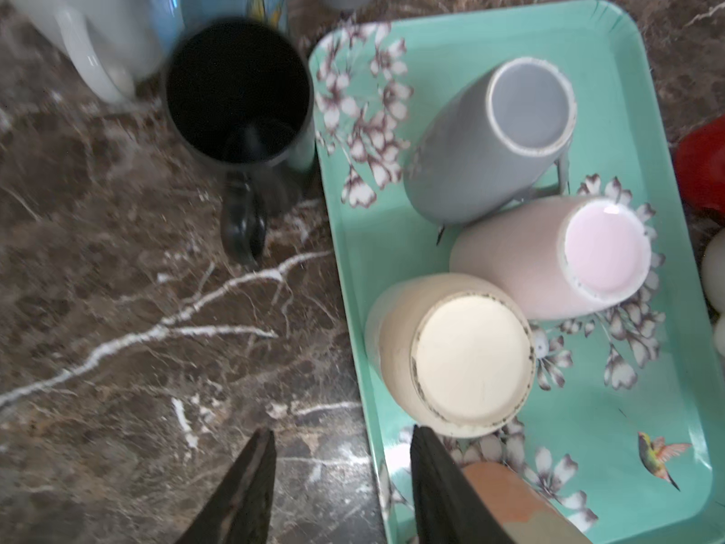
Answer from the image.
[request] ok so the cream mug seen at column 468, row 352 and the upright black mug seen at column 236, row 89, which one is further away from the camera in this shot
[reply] the upright black mug
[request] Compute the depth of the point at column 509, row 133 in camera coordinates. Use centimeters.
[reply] about 16.6cm
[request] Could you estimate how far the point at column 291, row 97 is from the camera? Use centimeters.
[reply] about 21.4cm
